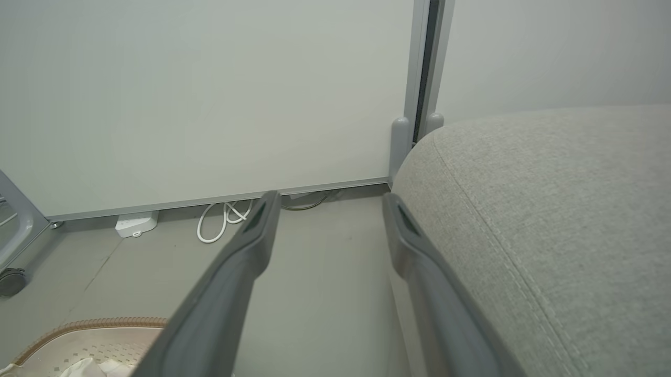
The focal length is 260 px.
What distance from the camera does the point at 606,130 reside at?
0.765 ft

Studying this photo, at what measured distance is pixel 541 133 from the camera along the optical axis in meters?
0.25

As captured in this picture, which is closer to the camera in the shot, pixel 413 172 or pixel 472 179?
pixel 472 179

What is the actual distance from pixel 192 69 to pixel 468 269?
53.5cm

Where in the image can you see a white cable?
(229,218)

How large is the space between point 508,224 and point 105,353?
1.776 feet

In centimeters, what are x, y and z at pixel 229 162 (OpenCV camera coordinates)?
(-24.2, -5.8, 59.4)

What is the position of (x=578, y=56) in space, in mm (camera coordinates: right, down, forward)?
(521, -277, 513)

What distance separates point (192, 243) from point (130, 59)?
0.42 meters

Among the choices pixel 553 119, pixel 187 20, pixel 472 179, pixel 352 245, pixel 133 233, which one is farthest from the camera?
pixel 133 233

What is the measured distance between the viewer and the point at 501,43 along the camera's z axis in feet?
1.61

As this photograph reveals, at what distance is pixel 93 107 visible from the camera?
19.20 inches

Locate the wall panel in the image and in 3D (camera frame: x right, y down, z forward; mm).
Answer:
(210, 93), at (-240, -183, 497)

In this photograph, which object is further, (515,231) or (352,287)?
(352,287)

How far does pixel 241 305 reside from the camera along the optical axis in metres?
0.07

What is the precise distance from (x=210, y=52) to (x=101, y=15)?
178 millimetres

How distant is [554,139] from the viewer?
0.764 ft

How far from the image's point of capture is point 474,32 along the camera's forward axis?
0.48 meters

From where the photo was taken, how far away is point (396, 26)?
458 millimetres
